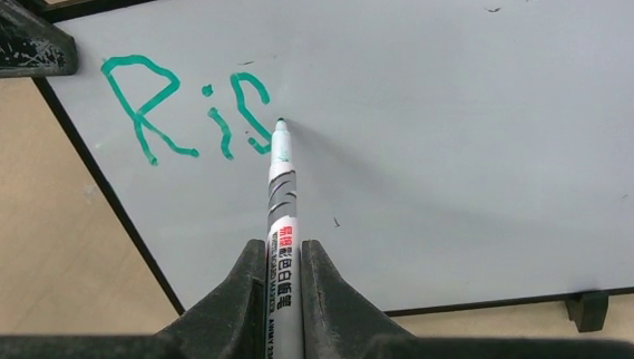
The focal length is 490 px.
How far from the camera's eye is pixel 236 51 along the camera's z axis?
0.19 meters

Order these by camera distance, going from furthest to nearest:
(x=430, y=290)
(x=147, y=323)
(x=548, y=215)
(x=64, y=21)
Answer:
1. (x=147, y=323)
2. (x=430, y=290)
3. (x=548, y=215)
4. (x=64, y=21)

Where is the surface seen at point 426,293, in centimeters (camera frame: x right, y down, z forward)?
(6.2, 6.6, 27.9)

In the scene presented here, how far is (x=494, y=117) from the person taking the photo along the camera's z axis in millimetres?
205

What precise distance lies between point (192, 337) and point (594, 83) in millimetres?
187

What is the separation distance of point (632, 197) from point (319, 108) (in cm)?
15.4

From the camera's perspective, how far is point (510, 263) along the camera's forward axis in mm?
263

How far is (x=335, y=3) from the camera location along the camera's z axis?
17.5 cm

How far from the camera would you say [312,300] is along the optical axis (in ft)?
0.31

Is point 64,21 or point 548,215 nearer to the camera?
point 64,21

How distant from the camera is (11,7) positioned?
0.17m

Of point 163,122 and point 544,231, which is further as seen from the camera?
point 544,231

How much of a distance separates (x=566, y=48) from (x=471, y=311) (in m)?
0.18

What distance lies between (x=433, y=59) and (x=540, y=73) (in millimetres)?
42

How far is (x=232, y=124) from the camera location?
0.21m

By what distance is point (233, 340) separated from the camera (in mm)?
71

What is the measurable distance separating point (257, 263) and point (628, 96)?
6.65 inches

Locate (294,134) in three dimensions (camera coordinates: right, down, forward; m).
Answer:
(-0.010, -0.019, 0.212)

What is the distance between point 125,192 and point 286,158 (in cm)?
10.4

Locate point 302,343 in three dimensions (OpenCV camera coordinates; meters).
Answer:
(-0.003, 0.037, 0.107)

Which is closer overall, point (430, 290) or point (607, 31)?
point (607, 31)

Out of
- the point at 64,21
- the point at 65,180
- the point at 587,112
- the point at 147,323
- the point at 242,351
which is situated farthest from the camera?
the point at 65,180

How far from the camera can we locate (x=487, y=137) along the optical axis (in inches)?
8.33
